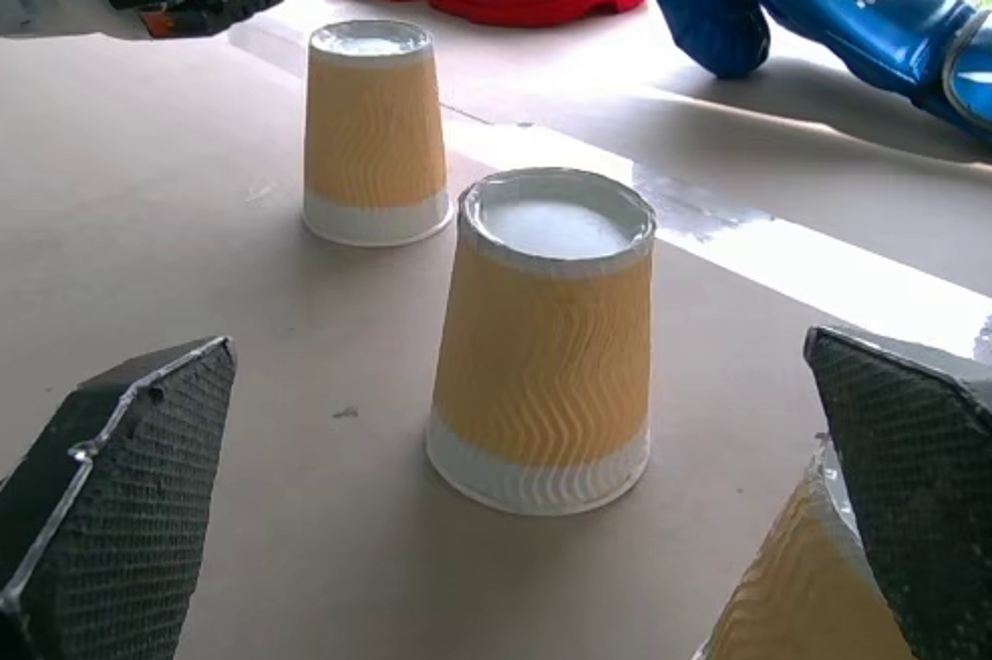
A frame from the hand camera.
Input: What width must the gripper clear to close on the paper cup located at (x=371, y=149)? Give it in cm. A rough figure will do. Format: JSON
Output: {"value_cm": 6}
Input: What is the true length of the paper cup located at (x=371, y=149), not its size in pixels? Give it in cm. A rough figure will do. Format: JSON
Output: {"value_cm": 10}
